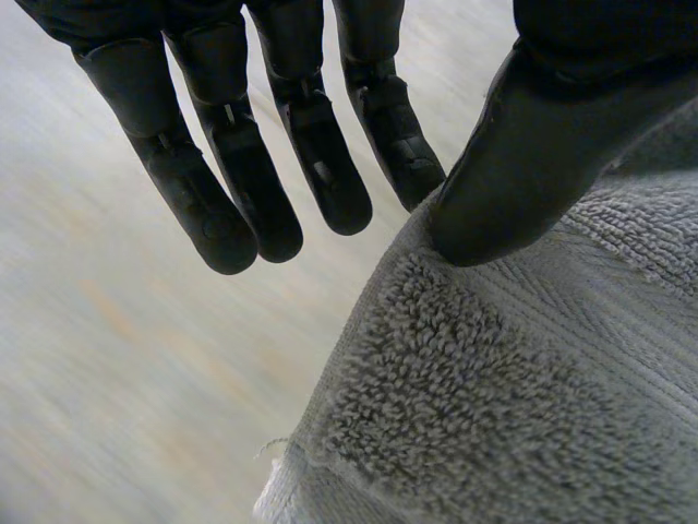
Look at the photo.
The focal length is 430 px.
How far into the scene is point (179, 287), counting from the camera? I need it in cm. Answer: Approx. 54.7 cm
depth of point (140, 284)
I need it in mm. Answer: Approx. 546 mm
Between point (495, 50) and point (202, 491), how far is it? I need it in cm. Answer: Approx. 76.7 cm
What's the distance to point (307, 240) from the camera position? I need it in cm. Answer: Approx. 57.7 cm
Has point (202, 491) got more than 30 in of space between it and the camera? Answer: No
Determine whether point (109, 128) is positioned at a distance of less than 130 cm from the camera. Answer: Yes
